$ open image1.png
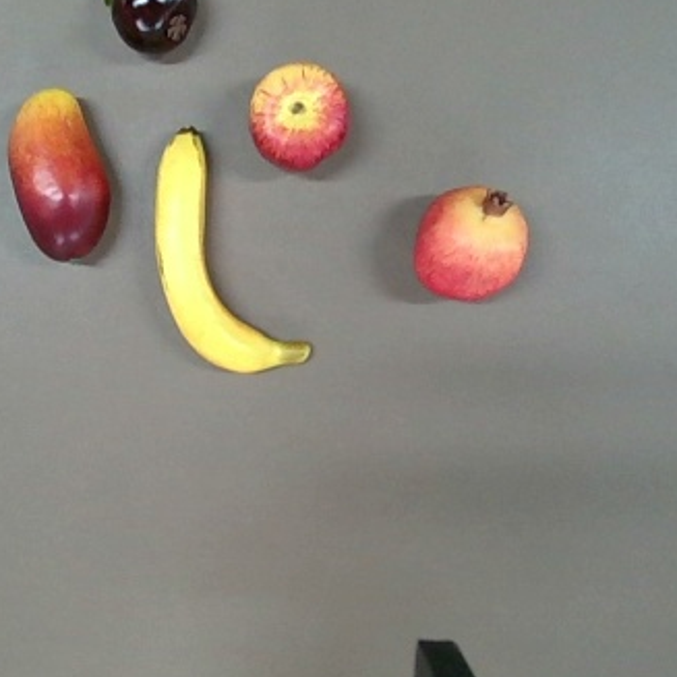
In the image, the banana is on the left.
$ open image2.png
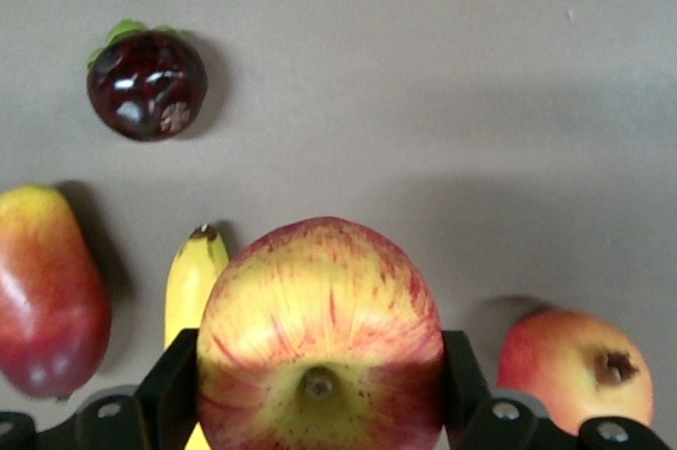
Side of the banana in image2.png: left.
